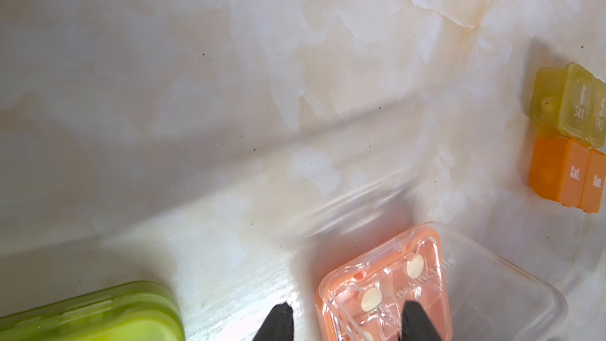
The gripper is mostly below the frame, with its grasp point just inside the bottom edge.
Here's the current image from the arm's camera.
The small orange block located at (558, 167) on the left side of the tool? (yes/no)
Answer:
No.
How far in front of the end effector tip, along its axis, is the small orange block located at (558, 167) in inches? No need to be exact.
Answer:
About 5 inches.
